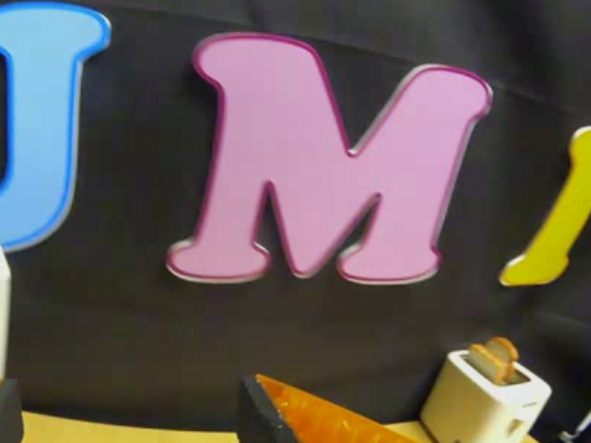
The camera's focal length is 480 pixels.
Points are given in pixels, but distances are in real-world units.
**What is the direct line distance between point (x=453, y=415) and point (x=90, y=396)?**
54.9 cm

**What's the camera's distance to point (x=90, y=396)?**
55.6 cm

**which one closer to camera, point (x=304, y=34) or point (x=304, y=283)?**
point (x=304, y=34)

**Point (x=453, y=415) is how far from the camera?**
66.6 cm

